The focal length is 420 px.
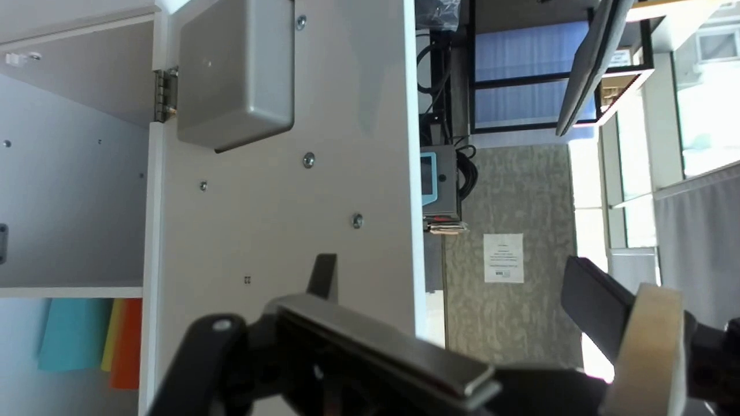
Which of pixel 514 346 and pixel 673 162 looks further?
pixel 673 162

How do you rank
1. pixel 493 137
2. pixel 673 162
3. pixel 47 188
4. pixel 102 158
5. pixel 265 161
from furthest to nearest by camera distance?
pixel 673 162 → pixel 493 137 → pixel 102 158 → pixel 47 188 → pixel 265 161

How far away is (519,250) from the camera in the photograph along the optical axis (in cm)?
256.4

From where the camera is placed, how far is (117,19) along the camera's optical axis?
15.40 inches

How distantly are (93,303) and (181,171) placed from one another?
263 millimetres

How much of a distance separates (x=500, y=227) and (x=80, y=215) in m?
2.35

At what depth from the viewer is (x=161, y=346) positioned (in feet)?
1.09

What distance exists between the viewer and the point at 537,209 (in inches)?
101.44

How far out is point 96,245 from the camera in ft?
1.88

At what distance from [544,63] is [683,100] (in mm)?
1215

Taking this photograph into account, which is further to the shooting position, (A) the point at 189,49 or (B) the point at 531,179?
(B) the point at 531,179

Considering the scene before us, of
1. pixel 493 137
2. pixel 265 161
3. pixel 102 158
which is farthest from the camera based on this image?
pixel 493 137

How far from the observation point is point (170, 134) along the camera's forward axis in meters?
0.35

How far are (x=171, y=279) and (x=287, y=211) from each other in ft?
0.44

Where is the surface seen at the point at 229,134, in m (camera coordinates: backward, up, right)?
(-0.279, 0.050, -0.093)

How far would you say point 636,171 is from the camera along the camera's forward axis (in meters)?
3.04

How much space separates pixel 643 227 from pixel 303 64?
340.4cm

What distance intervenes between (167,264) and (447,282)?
237.6cm

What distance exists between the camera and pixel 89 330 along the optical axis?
0.48m

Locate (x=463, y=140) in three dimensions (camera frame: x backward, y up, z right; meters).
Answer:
(-2.304, 0.381, 0.497)

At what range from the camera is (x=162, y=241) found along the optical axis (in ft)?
1.13

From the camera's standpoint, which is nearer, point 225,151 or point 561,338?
point 225,151

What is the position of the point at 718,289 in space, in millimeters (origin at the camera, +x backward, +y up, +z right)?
(-2293, -427, 1873)
